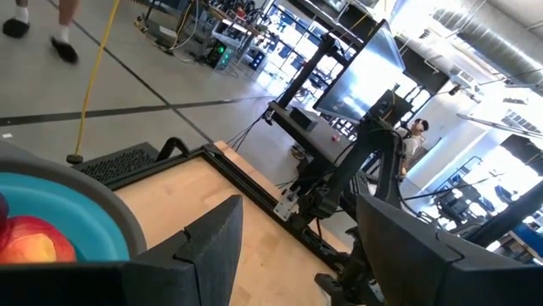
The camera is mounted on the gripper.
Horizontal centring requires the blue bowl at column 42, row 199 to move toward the right.
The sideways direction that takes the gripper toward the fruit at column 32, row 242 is left.
